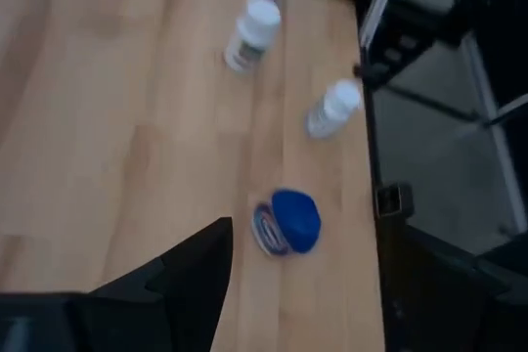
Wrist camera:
Which direction, right or left, should a viewer glance to move from the white bottle seen at [258, 21] over to the white cap seen at [343, 93] in this picture?
Answer: right
To give the white cap seen at [343, 93] more sideways clearance from the white bottle seen at [258, 21], which way should the white cap seen at [343, 93] be slid in the image, left or right?
Answer: right
